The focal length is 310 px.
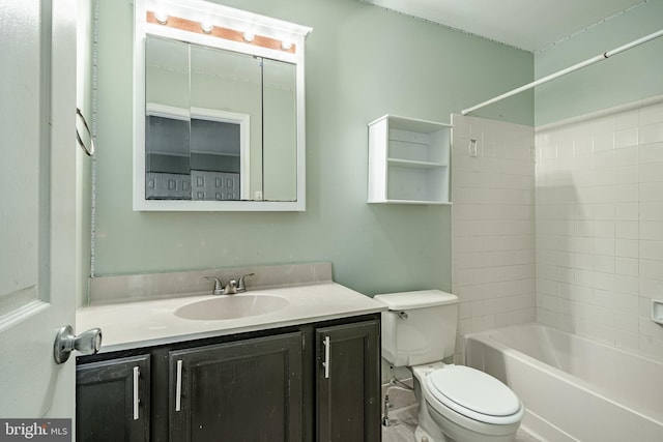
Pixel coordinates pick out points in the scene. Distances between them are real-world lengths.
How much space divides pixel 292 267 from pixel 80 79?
122 cm

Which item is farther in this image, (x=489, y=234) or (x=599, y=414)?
(x=489, y=234)

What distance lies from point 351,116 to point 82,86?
1.28 m

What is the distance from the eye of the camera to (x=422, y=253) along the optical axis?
207 cm

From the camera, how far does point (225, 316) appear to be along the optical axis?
1455mm

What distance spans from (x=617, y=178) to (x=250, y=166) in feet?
7.59

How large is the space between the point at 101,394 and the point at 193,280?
621mm

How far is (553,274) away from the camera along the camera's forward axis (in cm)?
238

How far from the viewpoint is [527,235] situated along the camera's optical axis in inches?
97.0

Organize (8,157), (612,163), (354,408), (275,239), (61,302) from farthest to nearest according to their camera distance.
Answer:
(612,163) → (275,239) → (354,408) → (61,302) → (8,157)

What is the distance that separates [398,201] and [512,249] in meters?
1.21

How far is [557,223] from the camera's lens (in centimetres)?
235

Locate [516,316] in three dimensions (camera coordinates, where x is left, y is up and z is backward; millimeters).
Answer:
(-1417, -730, -2398)

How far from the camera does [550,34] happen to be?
2.26 m

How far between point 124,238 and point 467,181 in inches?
82.5

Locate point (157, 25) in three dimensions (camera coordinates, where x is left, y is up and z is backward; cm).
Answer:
(79, 90, -143)

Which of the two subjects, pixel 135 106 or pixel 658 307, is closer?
pixel 135 106

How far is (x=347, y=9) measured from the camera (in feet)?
6.11

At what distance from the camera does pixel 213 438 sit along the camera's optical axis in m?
1.06

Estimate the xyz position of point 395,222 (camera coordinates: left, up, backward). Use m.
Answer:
(-0.41, -0.01, -2.00)

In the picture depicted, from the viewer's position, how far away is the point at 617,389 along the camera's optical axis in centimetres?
195

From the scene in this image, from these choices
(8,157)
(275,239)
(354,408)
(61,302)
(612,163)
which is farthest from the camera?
(612,163)

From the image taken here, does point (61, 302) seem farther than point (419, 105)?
No
